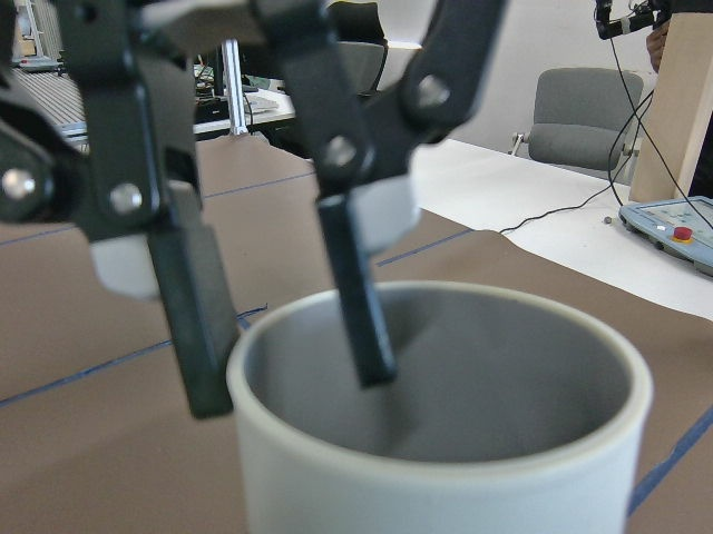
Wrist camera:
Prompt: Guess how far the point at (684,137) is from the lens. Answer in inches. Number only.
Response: 42.3

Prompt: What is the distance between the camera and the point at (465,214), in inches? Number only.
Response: 44.3

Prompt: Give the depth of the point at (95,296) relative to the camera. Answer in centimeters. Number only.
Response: 63.7

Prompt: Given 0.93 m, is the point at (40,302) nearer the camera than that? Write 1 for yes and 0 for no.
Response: 1

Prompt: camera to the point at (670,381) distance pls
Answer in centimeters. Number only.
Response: 48.9

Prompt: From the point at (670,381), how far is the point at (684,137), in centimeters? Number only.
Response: 79.8

